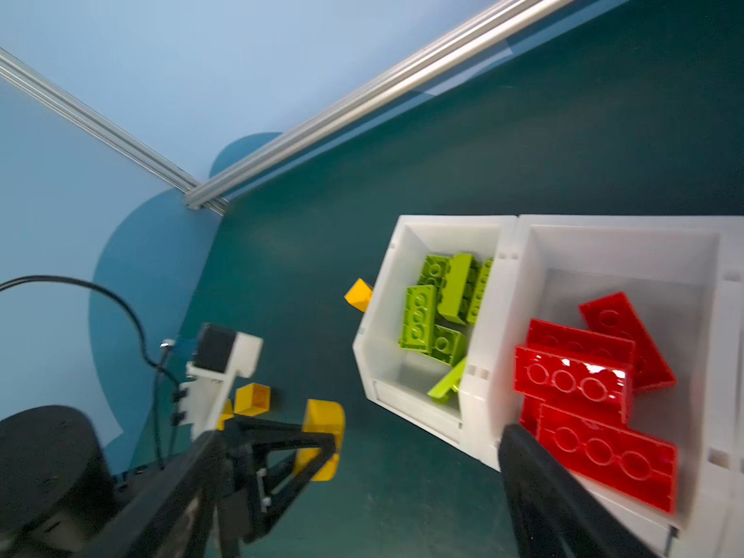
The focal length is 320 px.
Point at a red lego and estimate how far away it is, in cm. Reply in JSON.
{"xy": [627, 460], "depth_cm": 17.8}
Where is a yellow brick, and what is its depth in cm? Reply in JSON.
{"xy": [253, 397], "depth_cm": 45.5}
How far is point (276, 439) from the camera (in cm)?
23.9
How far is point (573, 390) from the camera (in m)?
0.206
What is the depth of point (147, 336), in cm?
74.6
